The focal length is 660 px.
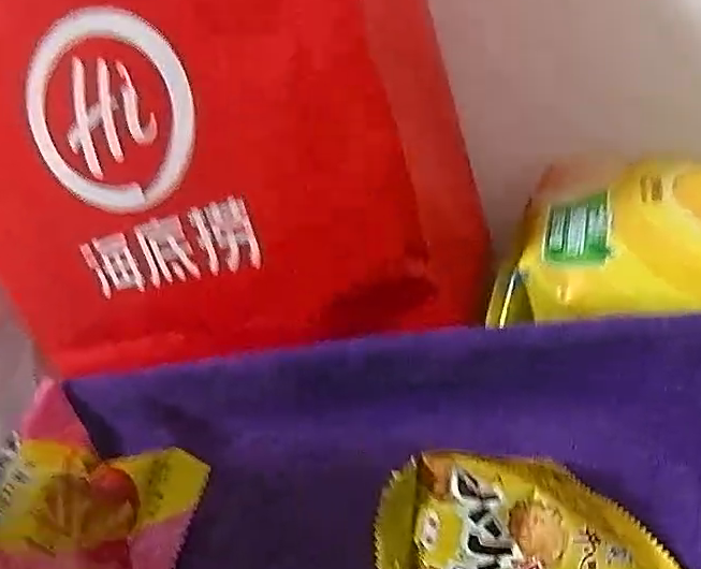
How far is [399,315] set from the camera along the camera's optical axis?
0.256 meters

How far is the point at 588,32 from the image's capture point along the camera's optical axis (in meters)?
0.291

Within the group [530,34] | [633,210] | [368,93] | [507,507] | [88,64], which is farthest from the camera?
[530,34]

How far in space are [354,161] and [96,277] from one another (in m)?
0.140

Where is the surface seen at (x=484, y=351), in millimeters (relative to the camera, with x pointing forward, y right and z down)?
(238, 49, 25)

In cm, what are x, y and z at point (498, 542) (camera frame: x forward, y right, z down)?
(14.8, 3.5, 6.2)

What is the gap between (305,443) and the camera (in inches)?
10.37

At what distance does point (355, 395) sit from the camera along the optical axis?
261mm

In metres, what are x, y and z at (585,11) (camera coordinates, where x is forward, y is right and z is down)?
(0.286, 0.101, -0.136)

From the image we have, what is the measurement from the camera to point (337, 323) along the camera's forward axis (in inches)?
10.43

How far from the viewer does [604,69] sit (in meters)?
0.297

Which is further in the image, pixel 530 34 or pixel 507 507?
pixel 530 34

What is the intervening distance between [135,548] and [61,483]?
4.0cm

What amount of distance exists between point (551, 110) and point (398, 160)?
0.433 ft

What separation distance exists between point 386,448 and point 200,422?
96mm

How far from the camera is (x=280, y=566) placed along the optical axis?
21.8cm

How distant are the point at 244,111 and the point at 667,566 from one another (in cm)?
20.0

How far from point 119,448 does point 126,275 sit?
0.088 m

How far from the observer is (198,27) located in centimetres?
21.2

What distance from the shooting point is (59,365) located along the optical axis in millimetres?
335

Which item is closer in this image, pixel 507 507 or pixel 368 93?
pixel 507 507

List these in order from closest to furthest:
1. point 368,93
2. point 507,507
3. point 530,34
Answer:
1. point 507,507
2. point 368,93
3. point 530,34

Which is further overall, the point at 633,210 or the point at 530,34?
the point at 530,34
